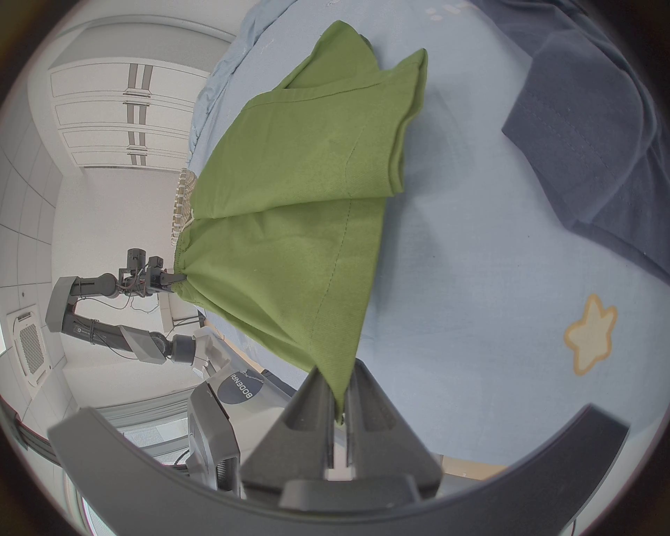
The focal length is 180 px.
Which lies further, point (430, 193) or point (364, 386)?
point (430, 193)

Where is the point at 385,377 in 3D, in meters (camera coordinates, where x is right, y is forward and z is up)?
(0.035, 0.108, -0.074)

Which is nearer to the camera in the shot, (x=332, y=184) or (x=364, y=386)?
(x=364, y=386)

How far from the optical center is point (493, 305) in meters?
0.07

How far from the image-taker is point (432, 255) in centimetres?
8.7

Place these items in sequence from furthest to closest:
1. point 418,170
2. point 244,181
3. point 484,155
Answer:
point 244,181, point 418,170, point 484,155

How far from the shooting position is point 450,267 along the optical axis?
8.2 cm

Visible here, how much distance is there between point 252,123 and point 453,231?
0.713ft

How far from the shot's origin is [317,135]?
0.10 meters

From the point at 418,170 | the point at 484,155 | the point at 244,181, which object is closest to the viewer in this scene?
the point at 484,155

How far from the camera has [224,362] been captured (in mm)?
315

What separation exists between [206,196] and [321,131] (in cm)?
21.9

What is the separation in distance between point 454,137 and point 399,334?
0.381ft

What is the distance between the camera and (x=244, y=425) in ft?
0.54

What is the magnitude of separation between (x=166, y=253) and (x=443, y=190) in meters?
3.46

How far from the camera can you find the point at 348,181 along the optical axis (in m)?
0.09

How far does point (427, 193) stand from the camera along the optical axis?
0.09 meters

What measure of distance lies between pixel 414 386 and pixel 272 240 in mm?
147

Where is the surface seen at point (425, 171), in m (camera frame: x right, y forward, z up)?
(0.050, 0.085, 0.053)

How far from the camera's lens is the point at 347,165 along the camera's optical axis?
0.09 m

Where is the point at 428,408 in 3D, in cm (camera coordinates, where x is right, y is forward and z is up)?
(6.0, 8.9, -8.9)

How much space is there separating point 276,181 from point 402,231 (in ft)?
0.32
